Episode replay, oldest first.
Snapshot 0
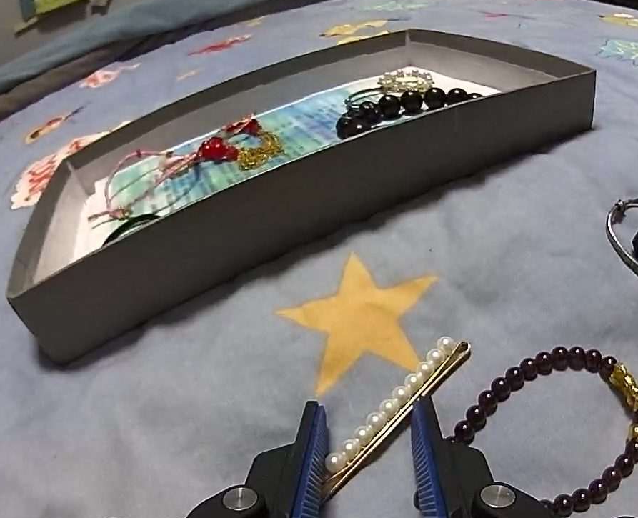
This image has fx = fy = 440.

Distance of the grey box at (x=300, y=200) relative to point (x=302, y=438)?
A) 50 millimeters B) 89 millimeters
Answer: B
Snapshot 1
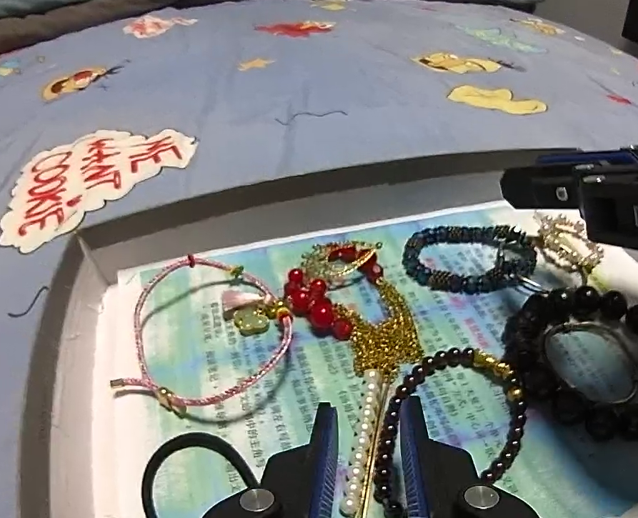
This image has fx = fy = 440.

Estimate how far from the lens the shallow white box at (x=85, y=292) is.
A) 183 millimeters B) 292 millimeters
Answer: A
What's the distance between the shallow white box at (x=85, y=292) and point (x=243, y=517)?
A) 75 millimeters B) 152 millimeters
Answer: B
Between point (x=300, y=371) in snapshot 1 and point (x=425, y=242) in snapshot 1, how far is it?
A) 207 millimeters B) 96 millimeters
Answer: B
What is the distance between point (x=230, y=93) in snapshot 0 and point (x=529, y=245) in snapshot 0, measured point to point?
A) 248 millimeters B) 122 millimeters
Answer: A
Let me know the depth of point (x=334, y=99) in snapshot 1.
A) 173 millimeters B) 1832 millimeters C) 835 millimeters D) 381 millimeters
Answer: D
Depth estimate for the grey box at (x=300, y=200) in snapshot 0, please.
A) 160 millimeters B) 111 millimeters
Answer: A
